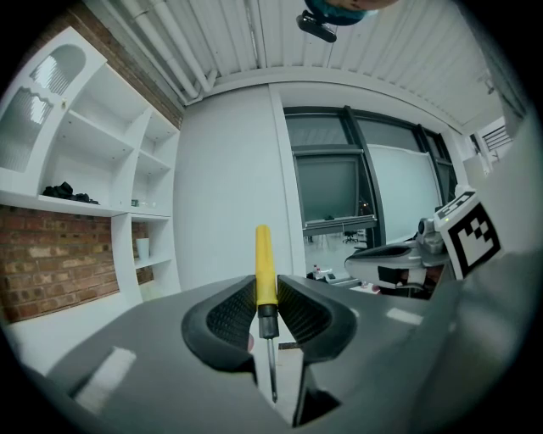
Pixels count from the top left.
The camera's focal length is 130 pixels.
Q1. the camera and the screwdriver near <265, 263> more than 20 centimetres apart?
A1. no

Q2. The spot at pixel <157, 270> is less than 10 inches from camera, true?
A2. no

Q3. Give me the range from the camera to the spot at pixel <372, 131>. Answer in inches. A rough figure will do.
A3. ~55 inches

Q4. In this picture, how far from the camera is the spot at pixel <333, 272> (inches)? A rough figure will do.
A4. ~55 inches

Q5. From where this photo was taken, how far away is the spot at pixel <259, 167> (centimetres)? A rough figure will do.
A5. ~101 centimetres

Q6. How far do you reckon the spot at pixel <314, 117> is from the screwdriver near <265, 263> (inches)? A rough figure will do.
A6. ~80 inches

